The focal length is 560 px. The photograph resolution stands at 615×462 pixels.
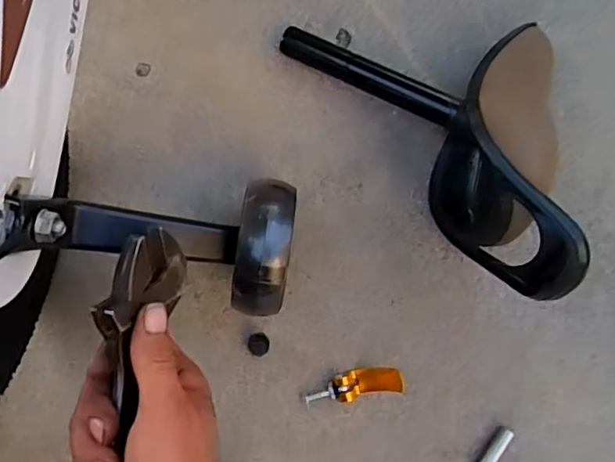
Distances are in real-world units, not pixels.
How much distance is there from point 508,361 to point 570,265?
16.1 centimetres

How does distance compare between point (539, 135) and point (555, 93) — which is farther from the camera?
point (555, 93)

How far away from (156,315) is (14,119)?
12.4 cm

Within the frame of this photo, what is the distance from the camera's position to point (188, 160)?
1.587 feet

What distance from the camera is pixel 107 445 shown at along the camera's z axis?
29.8 cm

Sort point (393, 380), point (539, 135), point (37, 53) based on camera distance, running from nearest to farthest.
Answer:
point (37, 53) < point (539, 135) < point (393, 380)

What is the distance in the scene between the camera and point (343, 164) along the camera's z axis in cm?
48.7

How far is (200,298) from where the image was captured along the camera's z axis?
1.581ft

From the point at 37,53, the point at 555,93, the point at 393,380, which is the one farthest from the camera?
the point at 555,93

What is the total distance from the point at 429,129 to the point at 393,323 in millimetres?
170

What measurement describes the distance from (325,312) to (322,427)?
0.323 feet

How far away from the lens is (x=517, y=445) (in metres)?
0.49

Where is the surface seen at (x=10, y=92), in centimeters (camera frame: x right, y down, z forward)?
(-14.5, -6.8, 27.6)

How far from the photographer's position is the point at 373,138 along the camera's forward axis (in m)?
0.49

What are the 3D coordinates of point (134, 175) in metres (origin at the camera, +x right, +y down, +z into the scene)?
(-0.148, -0.048, 0.483)

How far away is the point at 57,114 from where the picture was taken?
34.5 centimetres

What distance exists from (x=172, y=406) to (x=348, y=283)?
230 mm

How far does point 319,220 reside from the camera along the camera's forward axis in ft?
1.60

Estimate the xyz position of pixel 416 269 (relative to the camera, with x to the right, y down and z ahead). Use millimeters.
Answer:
(95, 34, 490)

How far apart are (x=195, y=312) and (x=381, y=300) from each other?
16.0 cm

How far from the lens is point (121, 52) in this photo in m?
0.48

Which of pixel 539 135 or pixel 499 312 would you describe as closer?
pixel 539 135

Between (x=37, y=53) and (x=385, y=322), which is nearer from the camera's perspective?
(x=37, y=53)
